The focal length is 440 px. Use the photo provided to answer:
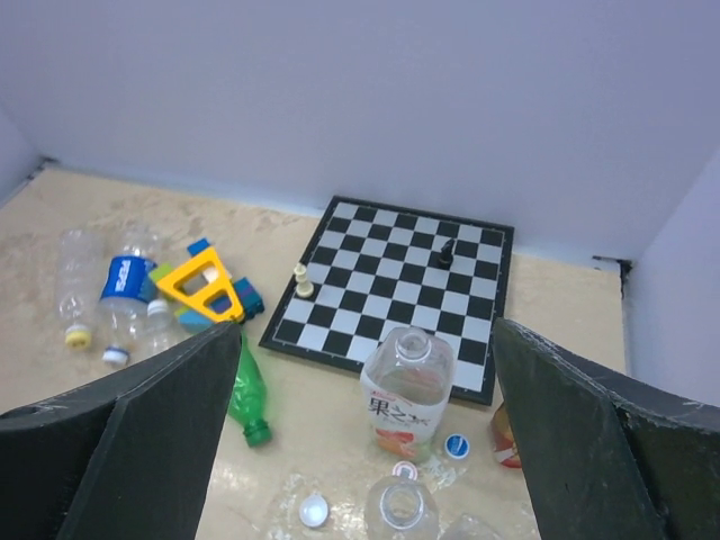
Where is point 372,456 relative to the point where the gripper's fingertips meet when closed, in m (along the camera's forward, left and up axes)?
(0.381, -0.006, -0.197)

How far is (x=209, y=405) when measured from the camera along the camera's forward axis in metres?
0.123

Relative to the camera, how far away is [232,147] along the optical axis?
762 millimetres

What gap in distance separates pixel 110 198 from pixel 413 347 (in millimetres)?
729

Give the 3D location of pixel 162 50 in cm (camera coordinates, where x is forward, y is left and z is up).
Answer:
(64.6, 30.5, 33.5)

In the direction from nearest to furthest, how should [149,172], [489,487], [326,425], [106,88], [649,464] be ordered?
[649,464] → [489,487] → [326,425] → [106,88] → [149,172]

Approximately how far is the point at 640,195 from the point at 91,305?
0.793 meters

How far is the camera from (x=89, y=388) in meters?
0.089

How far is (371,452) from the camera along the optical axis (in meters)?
0.532

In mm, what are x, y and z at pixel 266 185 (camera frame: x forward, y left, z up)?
(812, 189, 168)

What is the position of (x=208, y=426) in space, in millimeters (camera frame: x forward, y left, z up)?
(122, 44, -42)

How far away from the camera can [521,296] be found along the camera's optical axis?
662mm

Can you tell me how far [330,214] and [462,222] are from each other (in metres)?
0.224

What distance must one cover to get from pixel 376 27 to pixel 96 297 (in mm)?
537

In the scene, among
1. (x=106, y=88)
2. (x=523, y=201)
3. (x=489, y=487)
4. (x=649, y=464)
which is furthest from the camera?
(x=106, y=88)

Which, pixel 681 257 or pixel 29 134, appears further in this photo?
pixel 29 134

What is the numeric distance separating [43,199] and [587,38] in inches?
37.14

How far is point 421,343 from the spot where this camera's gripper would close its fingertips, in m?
0.235

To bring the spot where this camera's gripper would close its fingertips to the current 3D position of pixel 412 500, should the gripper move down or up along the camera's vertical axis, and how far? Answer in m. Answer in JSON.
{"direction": "down", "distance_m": 0.144}

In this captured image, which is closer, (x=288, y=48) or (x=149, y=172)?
(x=288, y=48)

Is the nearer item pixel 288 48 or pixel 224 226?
pixel 288 48

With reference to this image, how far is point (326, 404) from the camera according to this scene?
22.49 inches

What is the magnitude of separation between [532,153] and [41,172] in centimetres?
94.4

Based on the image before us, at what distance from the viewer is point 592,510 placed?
83 millimetres

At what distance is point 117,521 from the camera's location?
7.9cm

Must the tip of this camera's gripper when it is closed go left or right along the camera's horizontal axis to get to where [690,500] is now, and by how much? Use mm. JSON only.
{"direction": "right", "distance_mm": 46}

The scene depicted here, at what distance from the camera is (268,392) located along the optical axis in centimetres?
58.4
